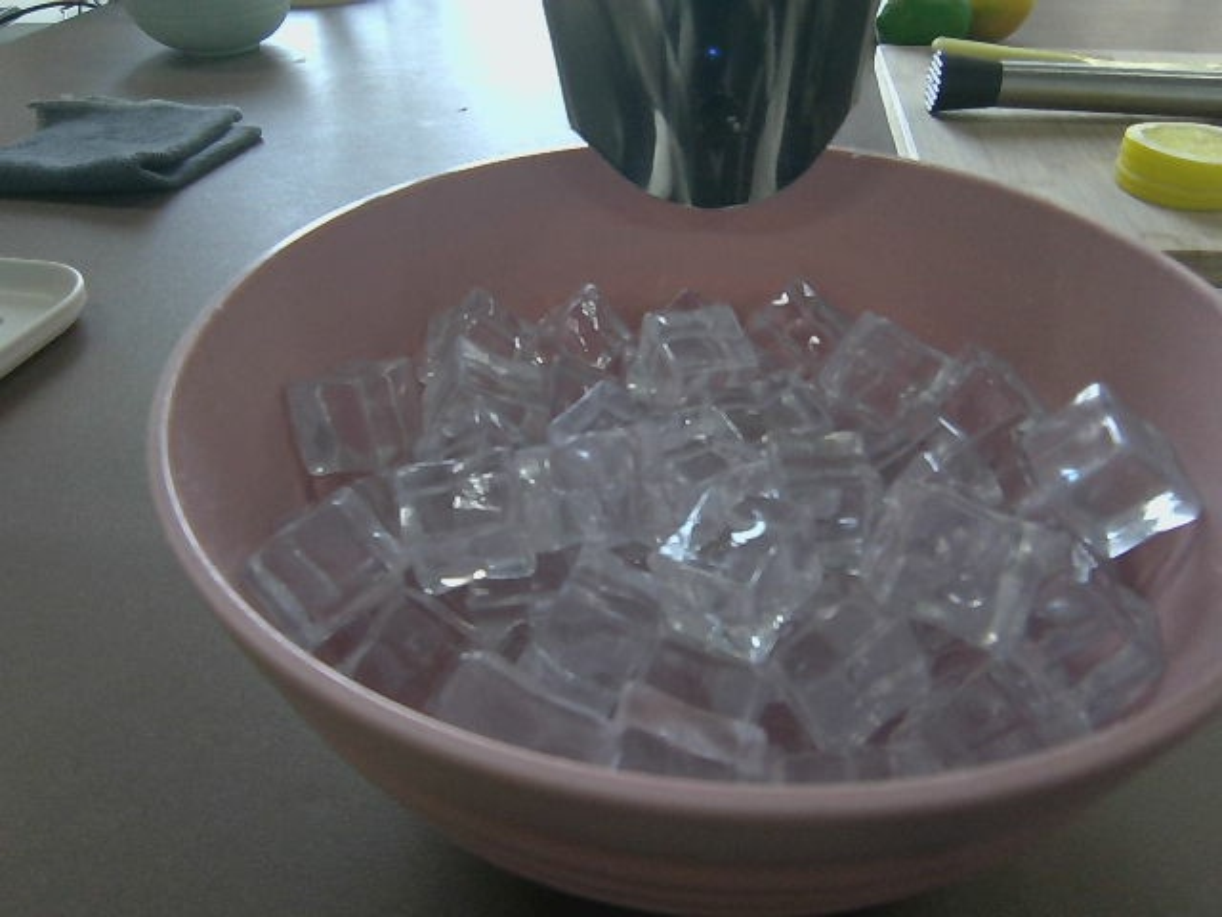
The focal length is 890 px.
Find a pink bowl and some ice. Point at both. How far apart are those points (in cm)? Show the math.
Pink bowl: pixel (957, 256), depth: about 22.7 cm
Ice: pixel (354, 415), depth: about 19.9 cm
Gap across the image: about 15.2 cm
Depth gap = 22.7 - 19.9 = 2.8 cm
Straight-line distance = sqrt(gap across the image^2 + depth gap^2) = sqrt(15.2^2 + 2.8^2) = 15.5 cm
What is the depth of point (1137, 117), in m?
0.490
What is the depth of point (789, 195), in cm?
24.7
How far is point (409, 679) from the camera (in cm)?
15.6
